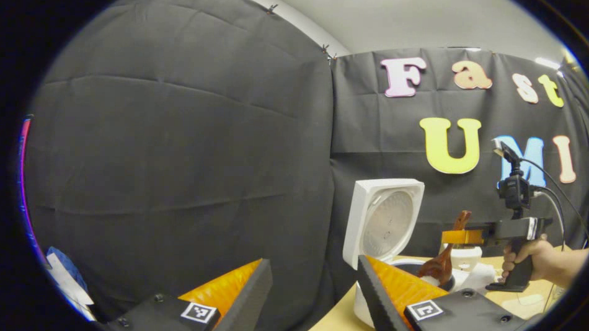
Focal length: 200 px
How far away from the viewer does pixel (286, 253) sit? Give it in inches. approximately 33.4 in
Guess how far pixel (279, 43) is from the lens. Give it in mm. approximately 872 mm
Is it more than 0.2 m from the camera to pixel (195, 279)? yes
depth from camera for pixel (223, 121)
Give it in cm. approximately 64.8 cm
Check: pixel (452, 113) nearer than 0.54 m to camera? no
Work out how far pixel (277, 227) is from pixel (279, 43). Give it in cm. approximately 104.9 cm
